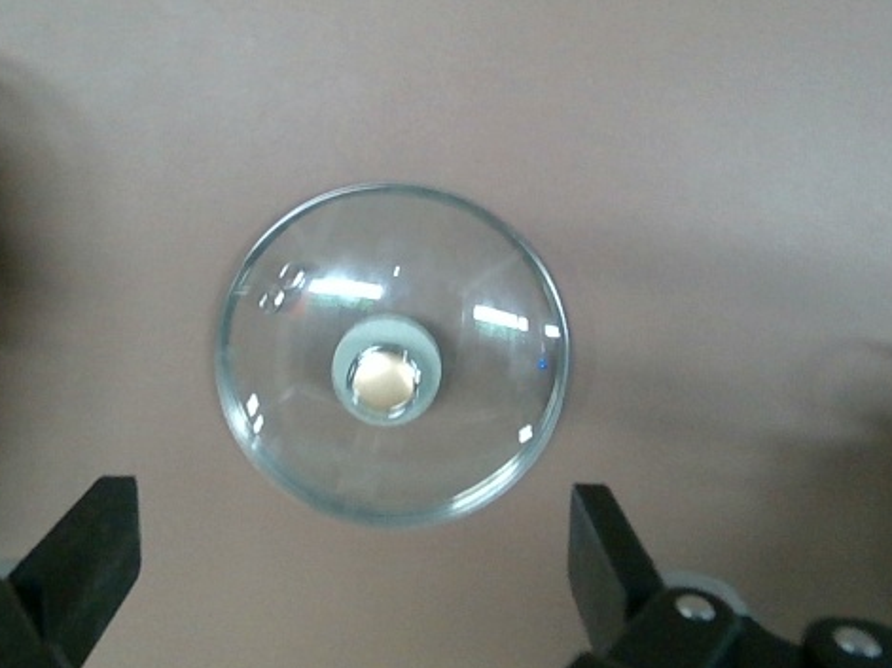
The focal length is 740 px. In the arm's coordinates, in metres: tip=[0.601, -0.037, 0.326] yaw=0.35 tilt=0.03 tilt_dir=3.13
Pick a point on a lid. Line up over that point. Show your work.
Lid: at (392, 351)
Going straight down, the gripper lands at: (399, 298)
Offset right in the image ~ -0.004 m
Offset up in the image ~ -0.028 m
Image right, in the arm's axes = (cos(yaw), sin(yaw)) = (cos(0.35), sin(0.35)) = (0.939, 0.343)
Image up, in the arm's axes = (-sin(yaw), cos(yaw)) = (-0.343, 0.939)
Move = offset right * image right + offset up * image up = -0.004 * (0.939, 0.343) + (-0.028) * (-0.343, 0.939) = (0.006, -0.028) m
New position = tip + move = (0.601, -0.037) + (0.006, -0.028) = (0.607, -0.065) m
Distance to move = sqrt(0.006**2 + (-0.028)**2) = 0.029 m
Already lined up (within 0.02 m)? 0.029 >= 0.02, so no
